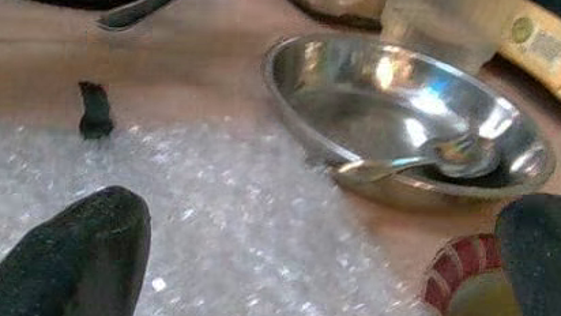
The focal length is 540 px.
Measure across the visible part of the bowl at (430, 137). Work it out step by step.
Real size ≈ 15.1 cm
Endpoints: (264, 75), (545, 181)
Size in pixels = √((545 − 264)² + (181 − 75)²) = 300 px
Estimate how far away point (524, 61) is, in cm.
42.0
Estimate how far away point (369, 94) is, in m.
0.356
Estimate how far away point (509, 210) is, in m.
0.097
